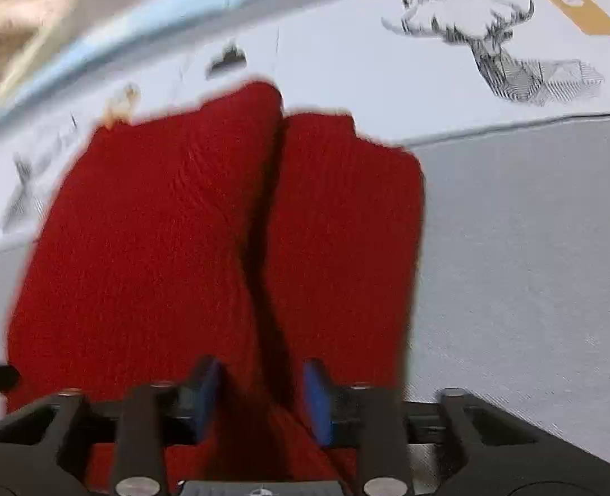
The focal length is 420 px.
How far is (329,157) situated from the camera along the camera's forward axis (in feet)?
0.928

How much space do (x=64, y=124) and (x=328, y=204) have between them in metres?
0.562

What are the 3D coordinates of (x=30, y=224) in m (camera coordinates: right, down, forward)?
(-0.358, -0.035, 0.466)

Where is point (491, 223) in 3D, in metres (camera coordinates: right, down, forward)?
(0.128, -0.018, 0.267)

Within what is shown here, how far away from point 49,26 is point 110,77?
0.321 m

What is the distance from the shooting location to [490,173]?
28.8cm

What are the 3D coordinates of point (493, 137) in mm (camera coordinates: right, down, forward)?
(152, -88, 304)

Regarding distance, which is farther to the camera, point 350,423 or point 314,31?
point 314,31

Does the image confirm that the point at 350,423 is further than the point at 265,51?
No

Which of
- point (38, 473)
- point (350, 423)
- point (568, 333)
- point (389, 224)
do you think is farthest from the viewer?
point (389, 224)

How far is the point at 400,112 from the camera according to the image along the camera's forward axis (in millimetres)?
351

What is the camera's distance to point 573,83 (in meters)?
0.309

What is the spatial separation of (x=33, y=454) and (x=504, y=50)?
18.09 inches

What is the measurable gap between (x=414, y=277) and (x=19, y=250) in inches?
18.41

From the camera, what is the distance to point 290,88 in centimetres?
42.5

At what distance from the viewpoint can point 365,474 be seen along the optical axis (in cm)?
6.1

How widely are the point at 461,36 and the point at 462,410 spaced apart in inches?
16.79

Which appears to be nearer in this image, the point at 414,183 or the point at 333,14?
the point at 414,183

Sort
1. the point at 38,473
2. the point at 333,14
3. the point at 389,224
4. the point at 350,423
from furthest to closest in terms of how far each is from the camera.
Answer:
the point at 333,14
the point at 389,224
the point at 350,423
the point at 38,473

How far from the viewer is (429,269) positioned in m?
0.264

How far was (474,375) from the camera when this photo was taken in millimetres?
218

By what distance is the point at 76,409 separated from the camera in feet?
0.245

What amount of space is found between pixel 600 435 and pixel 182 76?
0.597 metres
